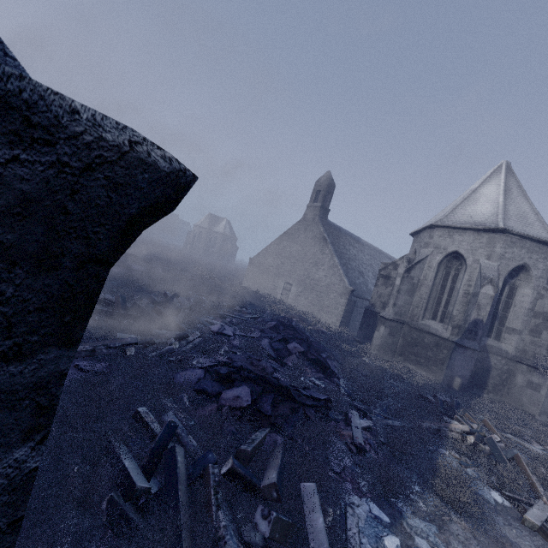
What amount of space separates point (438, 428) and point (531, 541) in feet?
8.09

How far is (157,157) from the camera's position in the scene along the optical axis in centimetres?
89

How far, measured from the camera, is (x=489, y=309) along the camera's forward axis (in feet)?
36.6

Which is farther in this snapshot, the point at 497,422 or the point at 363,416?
the point at 497,422

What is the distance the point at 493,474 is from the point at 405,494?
335 centimetres

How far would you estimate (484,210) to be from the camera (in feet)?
43.5

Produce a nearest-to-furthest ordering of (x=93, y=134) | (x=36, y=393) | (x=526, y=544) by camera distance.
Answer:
(x=93, y=134) → (x=36, y=393) → (x=526, y=544)

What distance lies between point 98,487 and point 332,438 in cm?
394

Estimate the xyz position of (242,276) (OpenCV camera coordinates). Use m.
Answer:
(-5.31, 0.36, 46.59)

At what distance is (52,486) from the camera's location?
9.06 feet

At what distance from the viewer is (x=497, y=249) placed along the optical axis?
39.7 ft

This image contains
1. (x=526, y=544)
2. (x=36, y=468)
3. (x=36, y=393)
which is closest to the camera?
(x=36, y=393)

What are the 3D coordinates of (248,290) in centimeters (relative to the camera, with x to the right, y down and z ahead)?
(-239, 158, 2591)

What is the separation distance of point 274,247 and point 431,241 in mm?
16371

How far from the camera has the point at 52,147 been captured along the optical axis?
2.33ft

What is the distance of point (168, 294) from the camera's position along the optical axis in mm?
11641

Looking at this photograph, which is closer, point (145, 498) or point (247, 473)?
point (145, 498)

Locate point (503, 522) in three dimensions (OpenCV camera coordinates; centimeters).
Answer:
(393, 427, 470)

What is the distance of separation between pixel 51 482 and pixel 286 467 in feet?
9.49

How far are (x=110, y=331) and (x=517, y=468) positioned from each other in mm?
9925

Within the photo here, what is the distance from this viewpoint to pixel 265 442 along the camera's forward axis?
459 cm

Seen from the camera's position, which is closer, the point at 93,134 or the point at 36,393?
the point at 93,134

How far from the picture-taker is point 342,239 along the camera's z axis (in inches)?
1044
